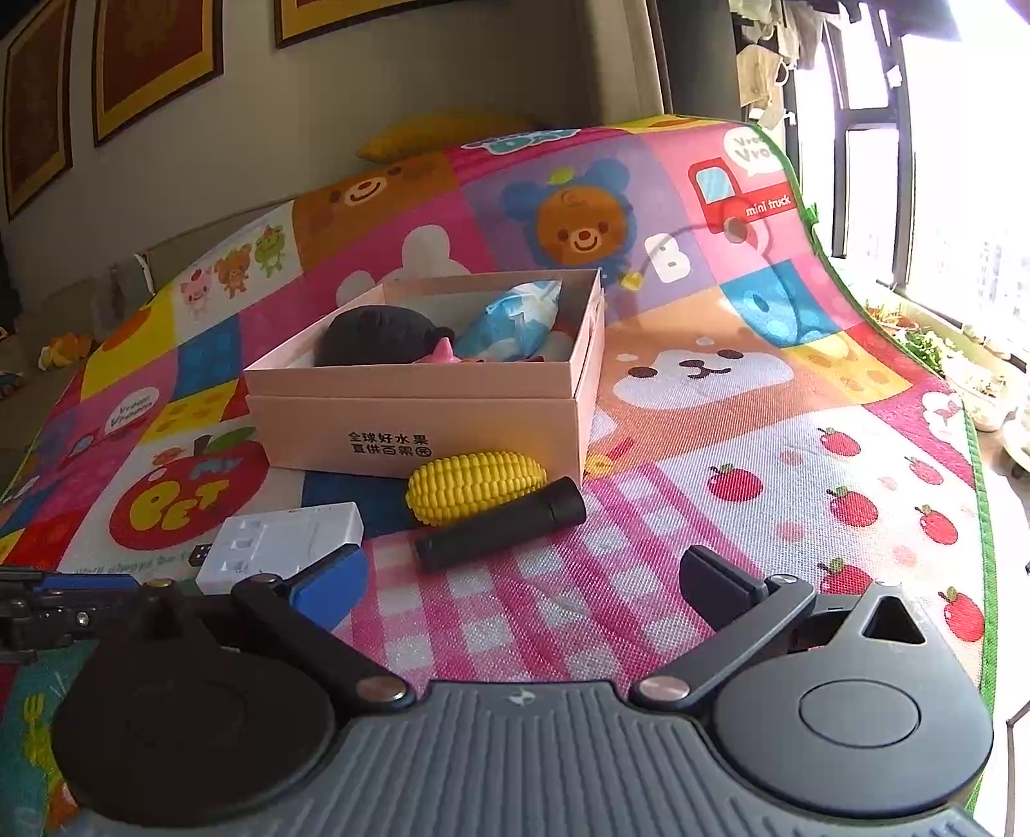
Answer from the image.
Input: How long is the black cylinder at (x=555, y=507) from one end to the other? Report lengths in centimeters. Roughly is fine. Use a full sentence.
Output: The estimate for the length of the black cylinder at (x=555, y=507) is 7 cm.
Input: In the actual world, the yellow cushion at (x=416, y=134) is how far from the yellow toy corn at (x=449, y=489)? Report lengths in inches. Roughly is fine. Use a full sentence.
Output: distance from the yellow cushion at (x=416, y=134) to the yellow toy corn at (x=449, y=489) is roughly 39 in
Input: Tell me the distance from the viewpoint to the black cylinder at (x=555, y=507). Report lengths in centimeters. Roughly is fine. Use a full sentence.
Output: The black cylinder at (x=555, y=507) appears at a camera distance of 20 cm.
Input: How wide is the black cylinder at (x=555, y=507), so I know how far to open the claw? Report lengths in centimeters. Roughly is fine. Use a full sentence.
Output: The black cylinder at (x=555, y=507) has a width of 2 cm.
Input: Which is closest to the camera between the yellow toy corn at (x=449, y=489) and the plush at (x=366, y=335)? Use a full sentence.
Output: From the camera's viewpoint, the closer of the yellow toy corn at (x=449, y=489) and the plush at (x=366, y=335) is the yellow toy corn.
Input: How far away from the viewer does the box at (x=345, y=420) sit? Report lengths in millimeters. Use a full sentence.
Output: In this image, the depth of the box at (x=345, y=420) is roughly 247 mm.
